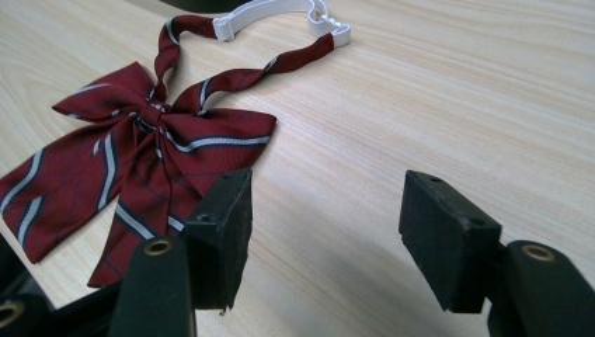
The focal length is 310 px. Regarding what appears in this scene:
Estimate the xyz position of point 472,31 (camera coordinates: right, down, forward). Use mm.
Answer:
(102, -80, 177)

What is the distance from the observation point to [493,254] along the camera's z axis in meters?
0.07

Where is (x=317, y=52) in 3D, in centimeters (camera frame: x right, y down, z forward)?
(1.3, -7.0, 18.5)

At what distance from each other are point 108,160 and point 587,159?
234 mm

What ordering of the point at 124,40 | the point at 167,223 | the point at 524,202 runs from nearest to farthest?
the point at 524,202, the point at 167,223, the point at 124,40

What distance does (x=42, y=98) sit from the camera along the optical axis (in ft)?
0.71

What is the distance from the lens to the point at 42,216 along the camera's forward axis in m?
0.16

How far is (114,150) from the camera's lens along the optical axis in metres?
0.17

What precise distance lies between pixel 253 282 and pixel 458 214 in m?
0.09

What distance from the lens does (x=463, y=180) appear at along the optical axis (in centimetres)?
13.6

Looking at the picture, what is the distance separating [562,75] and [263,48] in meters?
0.17

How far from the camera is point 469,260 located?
0.224 ft

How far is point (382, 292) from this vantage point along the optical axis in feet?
0.39

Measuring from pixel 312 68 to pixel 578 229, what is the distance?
0.15 meters

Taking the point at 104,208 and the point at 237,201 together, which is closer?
the point at 237,201

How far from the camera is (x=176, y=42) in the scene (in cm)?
21.6

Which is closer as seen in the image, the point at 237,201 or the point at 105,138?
the point at 237,201
